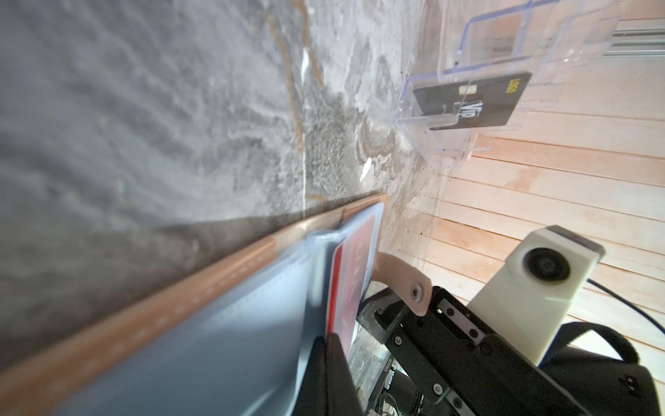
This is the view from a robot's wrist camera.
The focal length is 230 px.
What's the depth of the surface at (x=472, y=342) in this frame?
A. 163 millimeters B. 115 millimeters C. 81 millimeters
Answer: A
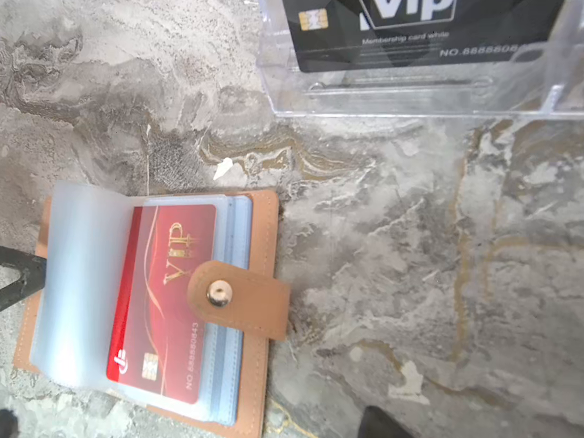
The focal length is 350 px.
What's the depth of the surface at (x=213, y=417) in this frame?
A. 148 millimeters B. 209 millimeters C. 296 millimeters
Answer: A
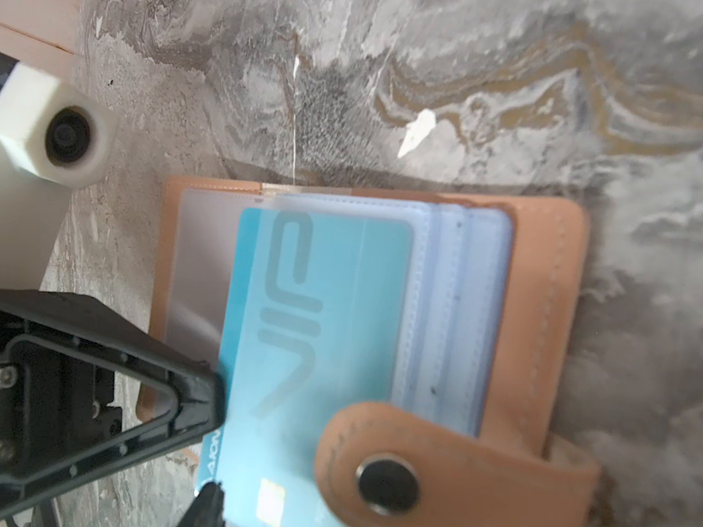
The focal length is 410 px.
What's the depth of the surface at (x=197, y=416) in this frame?
A. 112 millimeters B. 71 millimeters
Answer: A
